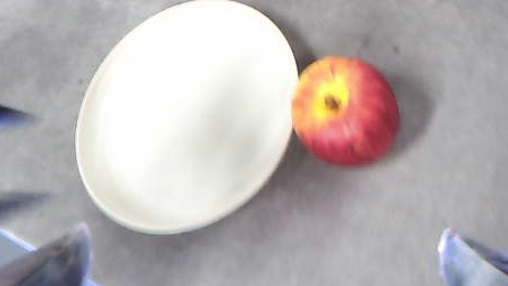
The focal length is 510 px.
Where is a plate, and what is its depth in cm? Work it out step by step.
Location: (186, 112)
Edges: (172, 234), (197, 0)
Apparent size = √((197 − 172)² + (234 − 0)²) = 235 px
Real size ≈ 20.3 cm
Distance = focal length × real size / apparent size = 510 × 20.3 / 235 = 44.1 cm
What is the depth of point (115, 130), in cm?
46.4
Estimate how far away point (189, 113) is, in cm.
44.2
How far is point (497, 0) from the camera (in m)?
0.378
